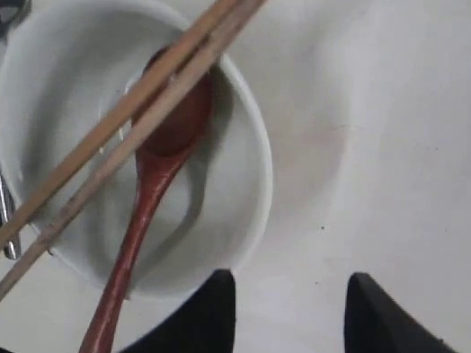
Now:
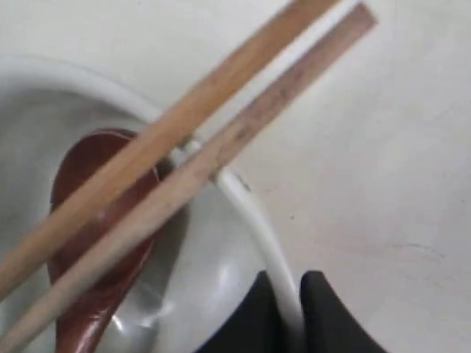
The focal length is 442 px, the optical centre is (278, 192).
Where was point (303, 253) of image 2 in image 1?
[274, 147]
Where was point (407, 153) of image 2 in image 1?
[328, 58]
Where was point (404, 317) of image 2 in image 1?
[350, 180]
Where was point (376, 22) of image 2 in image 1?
out of view
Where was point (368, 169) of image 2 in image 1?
[305, 75]
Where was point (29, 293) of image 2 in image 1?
[98, 198]
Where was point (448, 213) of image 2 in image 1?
[364, 97]
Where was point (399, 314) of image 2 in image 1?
[346, 179]
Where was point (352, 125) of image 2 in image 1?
[288, 45]
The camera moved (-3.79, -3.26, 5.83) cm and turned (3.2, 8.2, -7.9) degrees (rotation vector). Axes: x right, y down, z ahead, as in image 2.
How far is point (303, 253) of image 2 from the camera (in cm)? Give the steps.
Same point in image 1: (274, 147)
Lens distortion: small
Without the rotation = (274, 147) rotated by (-3.2, -8.2, 7.9) degrees = (215, 167)
Disparity in x = 215 - 303 = -88 px
Pixels from centre = 215 - 278 = -63 px
Depth = (focal length × move right - pixels from centre × move ahead) / disparity = (442 × (-3.79) - (-63) × 5.83) / (-88) = (-1675.18 - (-367.29)) / (-88) = -1307.89 / (-88) = 14.9 cm
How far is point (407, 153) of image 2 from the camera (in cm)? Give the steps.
Same point in image 1: (328, 58)
Lens distortion: small
Without the rotation = (328, 58) rotated by (-3.2, -8.2, 7.9) degrees = (280, 89)
Disparity in x = 280 - 407 = -127 px
Pixels from centre = 280 - 278 = 2 px
Depth = (focal length × move right - pixels from centre × move ahead) / disparity = (442 × (-3.79) - 2 × 5.83) / (-127) = (-1675.18 - 11.66) / (-127) = -1686.84 / (-127) = 13.3 cm
